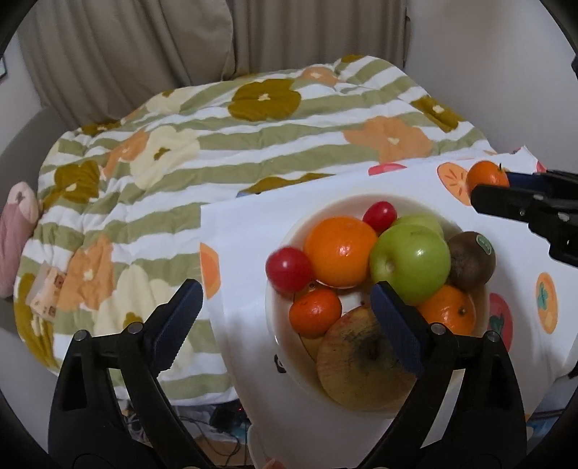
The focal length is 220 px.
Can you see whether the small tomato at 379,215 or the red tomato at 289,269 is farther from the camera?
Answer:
The small tomato
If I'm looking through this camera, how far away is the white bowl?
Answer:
0.194 m
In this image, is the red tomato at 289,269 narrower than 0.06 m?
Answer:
Yes
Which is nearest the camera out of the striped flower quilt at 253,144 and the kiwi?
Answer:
The kiwi
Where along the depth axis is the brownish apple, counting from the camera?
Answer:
0.096 m
